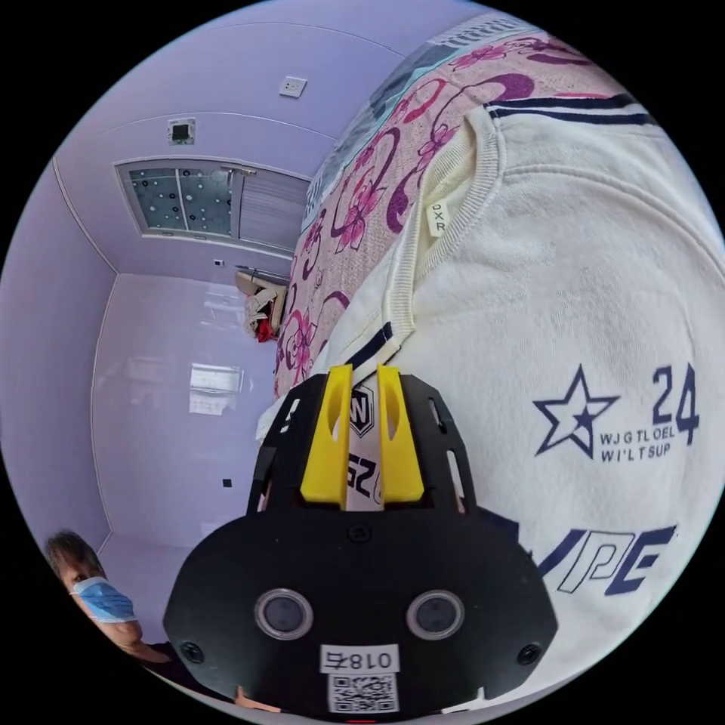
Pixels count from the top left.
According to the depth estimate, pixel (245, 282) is 198 centimeters from the camera.
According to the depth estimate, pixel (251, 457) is 234 centimeters from the camera.
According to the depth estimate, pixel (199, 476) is 202 centimeters from the camera.
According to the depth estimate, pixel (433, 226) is 12 centimeters from the camera.
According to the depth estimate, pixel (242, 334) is 235 centimeters from the camera.
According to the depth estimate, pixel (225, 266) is 182 centimeters from the camera.
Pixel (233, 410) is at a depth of 228 centimeters.
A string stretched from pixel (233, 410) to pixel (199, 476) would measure 101 centimeters.
